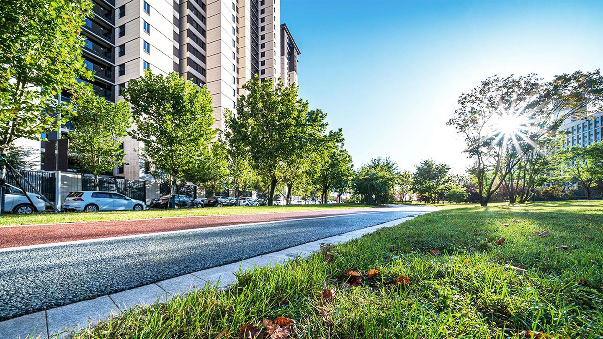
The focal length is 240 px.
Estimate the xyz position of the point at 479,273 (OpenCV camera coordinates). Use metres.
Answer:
(1.70, 0.99, 2.26)

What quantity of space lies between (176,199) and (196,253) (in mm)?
22164

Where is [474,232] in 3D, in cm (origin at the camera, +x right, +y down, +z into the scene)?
(342, 124, 469)

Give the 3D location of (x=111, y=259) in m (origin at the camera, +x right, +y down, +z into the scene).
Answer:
(-2.47, 1.17, 3.07)

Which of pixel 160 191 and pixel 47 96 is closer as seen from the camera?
pixel 47 96

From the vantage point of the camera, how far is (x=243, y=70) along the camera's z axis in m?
45.8

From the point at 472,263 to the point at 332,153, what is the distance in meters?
29.6

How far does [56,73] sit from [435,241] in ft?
41.6

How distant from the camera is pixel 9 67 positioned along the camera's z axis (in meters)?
7.95

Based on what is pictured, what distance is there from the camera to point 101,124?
2216 cm

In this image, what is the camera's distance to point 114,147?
22.7 m

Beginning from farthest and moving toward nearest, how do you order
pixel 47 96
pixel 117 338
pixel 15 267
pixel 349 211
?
pixel 349 211 → pixel 47 96 → pixel 15 267 → pixel 117 338

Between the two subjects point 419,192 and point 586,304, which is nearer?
point 586,304

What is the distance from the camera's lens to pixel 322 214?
12.1m

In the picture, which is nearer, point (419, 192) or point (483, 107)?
point (483, 107)

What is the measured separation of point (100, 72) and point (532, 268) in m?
44.1

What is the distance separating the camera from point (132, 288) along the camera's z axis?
2.15 metres

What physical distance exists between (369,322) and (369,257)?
151cm

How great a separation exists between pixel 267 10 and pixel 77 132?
50.7 metres

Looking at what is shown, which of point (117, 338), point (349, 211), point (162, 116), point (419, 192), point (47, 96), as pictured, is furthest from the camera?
point (419, 192)

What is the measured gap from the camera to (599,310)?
1.62 m

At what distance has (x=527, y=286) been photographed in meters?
1.94

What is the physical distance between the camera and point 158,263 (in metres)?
2.94
